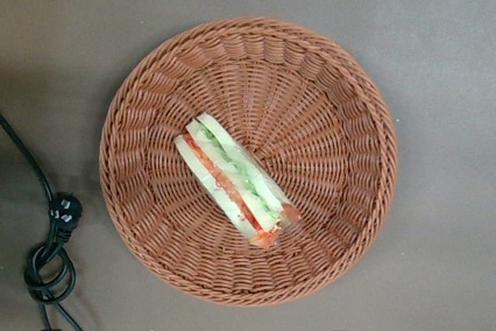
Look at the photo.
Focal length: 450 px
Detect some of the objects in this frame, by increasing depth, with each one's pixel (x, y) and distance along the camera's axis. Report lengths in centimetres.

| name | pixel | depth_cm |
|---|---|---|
| wrapped sandwich | [245, 192] | 39.8 |
| round wicker basket | [299, 101] | 46.0 |

